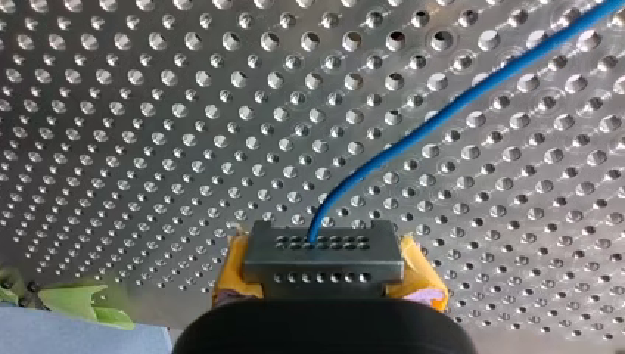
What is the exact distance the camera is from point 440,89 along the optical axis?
21.5cm

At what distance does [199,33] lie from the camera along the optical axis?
221 mm

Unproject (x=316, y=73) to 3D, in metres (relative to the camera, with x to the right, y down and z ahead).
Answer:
(0.001, -0.058, 0.222)

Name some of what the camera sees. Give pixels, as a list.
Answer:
- blue cable (442,114)

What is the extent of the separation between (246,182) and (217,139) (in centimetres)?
3.5

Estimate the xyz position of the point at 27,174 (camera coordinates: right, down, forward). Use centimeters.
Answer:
(-20.5, -1.1, 31.8)

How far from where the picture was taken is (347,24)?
20.3 centimetres

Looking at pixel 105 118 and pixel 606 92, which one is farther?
pixel 105 118

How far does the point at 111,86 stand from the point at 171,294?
200mm

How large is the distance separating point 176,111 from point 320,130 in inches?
3.36

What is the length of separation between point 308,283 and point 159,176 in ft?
0.696

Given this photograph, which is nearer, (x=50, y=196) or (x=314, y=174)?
(x=314, y=174)

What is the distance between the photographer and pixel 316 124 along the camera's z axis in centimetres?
24.2

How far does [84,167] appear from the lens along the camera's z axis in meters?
0.301

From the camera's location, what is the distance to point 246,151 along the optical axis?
26.4 centimetres

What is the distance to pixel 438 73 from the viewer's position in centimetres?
21.0

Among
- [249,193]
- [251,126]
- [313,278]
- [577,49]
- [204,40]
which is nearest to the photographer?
[313,278]

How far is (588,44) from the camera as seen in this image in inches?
7.46
